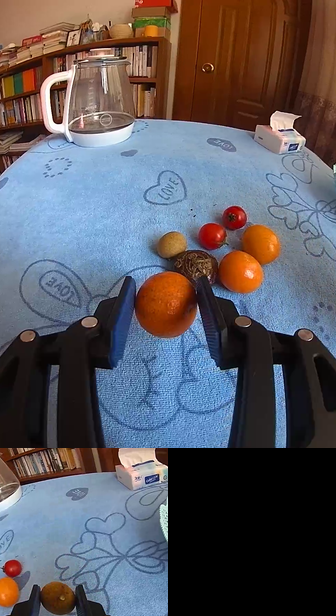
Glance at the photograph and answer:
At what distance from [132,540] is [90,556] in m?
0.074

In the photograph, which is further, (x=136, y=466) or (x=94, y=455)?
(x=94, y=455)

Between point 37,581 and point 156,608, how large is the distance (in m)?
0.169

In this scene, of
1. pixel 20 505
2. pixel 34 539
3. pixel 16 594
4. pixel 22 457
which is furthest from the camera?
pixel 22 457

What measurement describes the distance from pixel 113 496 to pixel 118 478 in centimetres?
10.7

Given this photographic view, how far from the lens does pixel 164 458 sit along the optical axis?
1077 mm

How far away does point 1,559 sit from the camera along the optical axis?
27.6 cm

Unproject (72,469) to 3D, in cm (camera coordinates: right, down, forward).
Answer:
(-8.3, -53.1, 128.0)

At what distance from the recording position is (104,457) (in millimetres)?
1294

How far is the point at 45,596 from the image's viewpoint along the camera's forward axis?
0.342 ft

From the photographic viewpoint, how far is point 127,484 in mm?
401

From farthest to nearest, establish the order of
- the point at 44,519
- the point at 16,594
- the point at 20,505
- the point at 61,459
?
the point at 61,459
the point at 20,505
the point at 44,519
the point at 16,594

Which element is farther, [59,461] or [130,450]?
[59,461]

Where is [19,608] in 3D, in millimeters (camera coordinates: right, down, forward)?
(-37, 44, 81)

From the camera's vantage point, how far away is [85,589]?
199 millimetres

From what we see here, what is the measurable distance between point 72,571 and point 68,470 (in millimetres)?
1227

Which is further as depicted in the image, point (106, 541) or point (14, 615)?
point (106, 541)

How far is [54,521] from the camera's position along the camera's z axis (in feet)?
1.108

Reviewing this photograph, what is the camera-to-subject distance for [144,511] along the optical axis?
305 mm

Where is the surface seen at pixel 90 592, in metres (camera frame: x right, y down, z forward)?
(0.010, 0.076, 0.194)

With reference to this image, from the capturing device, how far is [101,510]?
336 mm

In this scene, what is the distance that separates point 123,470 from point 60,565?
29.9 cm

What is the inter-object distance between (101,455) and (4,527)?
1198 millimetres
